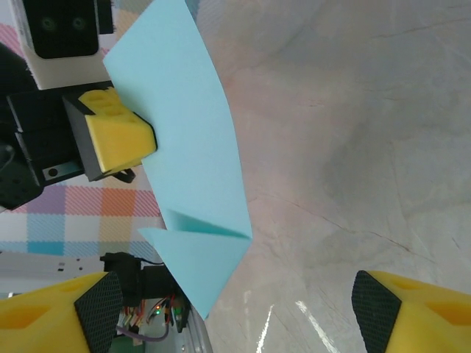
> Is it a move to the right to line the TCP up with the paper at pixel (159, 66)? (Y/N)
N
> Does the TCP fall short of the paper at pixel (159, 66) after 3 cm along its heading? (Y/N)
Y
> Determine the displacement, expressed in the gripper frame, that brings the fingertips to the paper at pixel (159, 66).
left 3.6 cm; up 6.0 cm; forward 7.5 cm
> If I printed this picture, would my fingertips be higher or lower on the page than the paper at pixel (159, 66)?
lower
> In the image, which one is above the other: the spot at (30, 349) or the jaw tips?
the jaw tips
